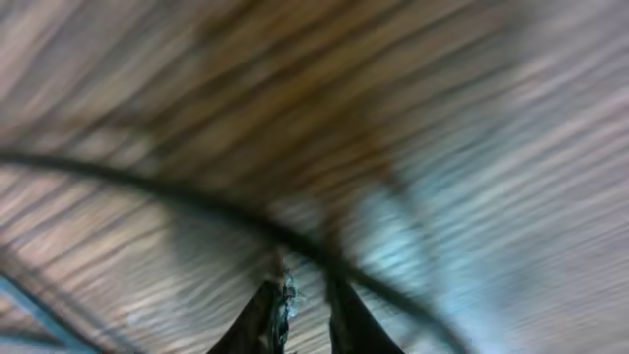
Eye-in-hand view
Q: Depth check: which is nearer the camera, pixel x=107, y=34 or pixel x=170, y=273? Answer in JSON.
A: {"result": "pixel x=107, y=34"}
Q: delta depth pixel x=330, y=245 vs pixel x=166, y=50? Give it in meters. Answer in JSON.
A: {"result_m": 0.024}
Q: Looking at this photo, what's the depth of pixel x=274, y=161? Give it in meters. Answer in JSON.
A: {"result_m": 0.077}
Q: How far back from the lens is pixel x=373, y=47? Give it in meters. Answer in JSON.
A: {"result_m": 0.063}
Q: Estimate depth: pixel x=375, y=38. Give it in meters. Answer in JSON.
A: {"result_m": 0.062}
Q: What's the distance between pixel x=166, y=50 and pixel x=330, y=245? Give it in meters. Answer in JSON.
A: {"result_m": 0.062}
